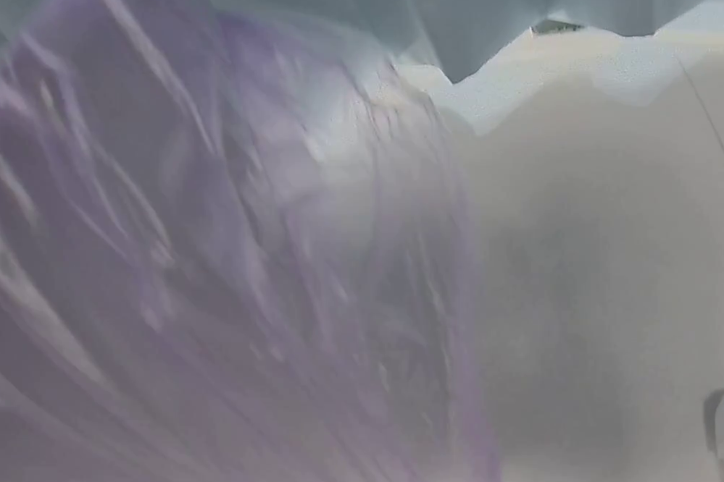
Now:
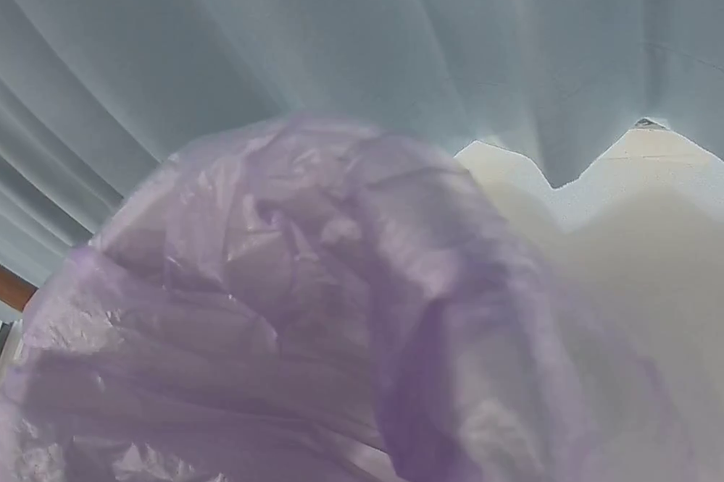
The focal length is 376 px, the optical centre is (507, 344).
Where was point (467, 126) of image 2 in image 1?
[380, 53]
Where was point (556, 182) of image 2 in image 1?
[455, 79]
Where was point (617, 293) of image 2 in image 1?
[519, 172]
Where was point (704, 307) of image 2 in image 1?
[608, 173]
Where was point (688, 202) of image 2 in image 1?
[595, 89]
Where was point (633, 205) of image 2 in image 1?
[541, 98]
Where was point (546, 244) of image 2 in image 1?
[454, 144]
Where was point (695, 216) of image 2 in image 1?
[602, 99]
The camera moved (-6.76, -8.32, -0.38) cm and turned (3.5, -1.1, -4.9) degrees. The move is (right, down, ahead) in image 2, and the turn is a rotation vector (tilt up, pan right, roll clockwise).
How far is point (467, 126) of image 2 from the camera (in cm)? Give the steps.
In image 1: (380, 53)
Lens distortion: too large to triangulate
Depth ≈ 38.5 cm
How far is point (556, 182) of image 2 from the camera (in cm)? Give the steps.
In image 1: (455, 79)
Lens distortion: too large to triangulate
Depth ≈ 34.0 cm
